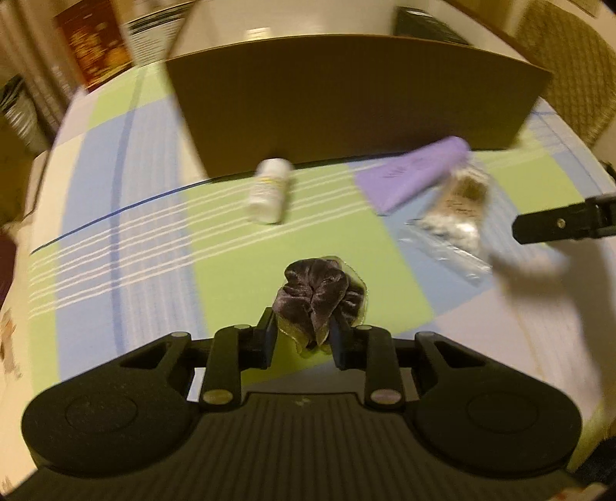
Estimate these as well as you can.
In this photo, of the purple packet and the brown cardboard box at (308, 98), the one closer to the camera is the brown cardboard box.
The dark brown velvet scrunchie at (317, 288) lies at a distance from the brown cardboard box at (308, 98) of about 12.8 cm.
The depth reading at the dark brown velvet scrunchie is 14.8 cm.
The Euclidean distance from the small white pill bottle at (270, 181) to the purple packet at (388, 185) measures 9.8 cm.
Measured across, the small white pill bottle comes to 2.7 cm.
